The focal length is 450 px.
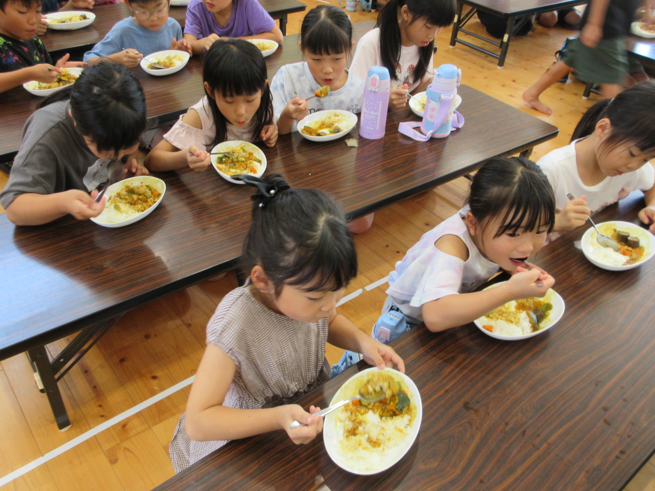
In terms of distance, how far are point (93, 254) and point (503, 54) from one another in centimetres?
434

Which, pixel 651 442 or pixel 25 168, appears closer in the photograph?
pixel 651 442

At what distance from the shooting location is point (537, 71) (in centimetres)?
444

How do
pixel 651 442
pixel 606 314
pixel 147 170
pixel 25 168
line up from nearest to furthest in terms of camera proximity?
pixel 651 442, pixel 606 314, pixel 25 168, pixel 147 170

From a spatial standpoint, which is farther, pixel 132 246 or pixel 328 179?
pixel 328 179

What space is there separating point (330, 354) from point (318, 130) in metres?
0.96

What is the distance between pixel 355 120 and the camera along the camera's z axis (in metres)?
1.96

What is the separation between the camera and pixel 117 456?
159 centimetres

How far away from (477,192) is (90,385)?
1.61 meters

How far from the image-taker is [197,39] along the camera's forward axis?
2.60m

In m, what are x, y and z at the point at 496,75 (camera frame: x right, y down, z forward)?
(1.63, -1.63, 4.31)

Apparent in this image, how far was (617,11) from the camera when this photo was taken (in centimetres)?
292

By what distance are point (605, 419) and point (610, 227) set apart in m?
0.75

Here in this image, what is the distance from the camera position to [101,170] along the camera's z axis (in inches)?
63.1

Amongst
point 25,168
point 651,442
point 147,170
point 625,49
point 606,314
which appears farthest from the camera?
point 625,49

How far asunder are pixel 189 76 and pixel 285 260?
182 cm

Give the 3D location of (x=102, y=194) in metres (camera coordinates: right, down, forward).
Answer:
(-0.72, -0.16, 1.46)

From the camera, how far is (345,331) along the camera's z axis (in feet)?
3.78

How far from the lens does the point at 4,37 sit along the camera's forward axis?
2.13 meters

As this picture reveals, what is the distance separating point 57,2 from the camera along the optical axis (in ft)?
10.7

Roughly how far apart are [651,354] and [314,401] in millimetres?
821

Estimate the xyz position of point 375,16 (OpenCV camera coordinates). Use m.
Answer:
(0.58, -2.75, 5.39)

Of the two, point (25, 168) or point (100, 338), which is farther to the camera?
point (100, 338)
